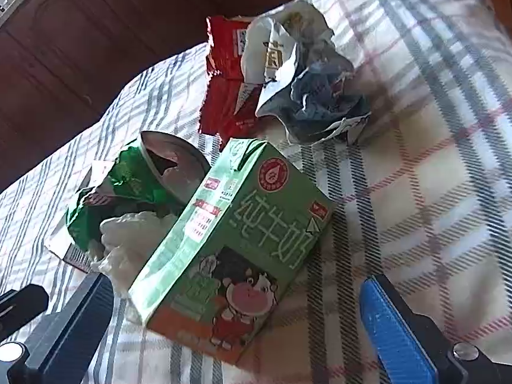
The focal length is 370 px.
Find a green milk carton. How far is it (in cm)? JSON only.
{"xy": [214, 280], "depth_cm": 13.4}
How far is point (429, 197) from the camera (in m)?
0.128
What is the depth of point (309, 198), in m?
0.147
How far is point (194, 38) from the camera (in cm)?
148.8
